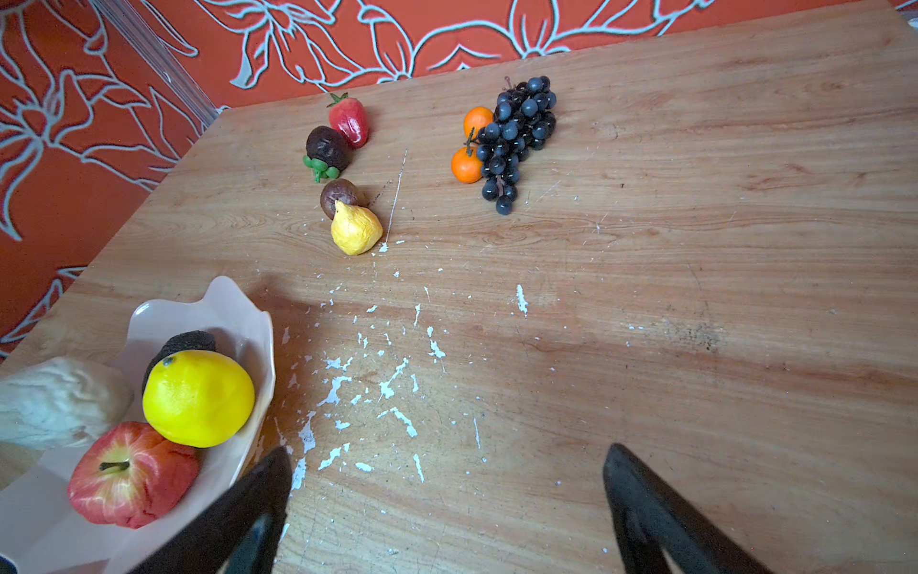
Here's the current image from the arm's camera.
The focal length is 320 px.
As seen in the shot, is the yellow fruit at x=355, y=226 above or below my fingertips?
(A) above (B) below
A
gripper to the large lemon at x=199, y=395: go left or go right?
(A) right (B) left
B
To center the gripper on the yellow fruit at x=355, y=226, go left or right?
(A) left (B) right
A
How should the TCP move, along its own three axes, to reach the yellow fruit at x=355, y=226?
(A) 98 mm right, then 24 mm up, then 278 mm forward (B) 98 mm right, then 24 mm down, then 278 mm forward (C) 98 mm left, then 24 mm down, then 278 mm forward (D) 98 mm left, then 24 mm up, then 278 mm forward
C
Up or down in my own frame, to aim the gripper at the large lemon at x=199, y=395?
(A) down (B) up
A
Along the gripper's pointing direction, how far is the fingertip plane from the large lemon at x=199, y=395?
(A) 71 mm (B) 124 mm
B
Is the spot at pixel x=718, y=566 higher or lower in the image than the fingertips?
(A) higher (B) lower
B
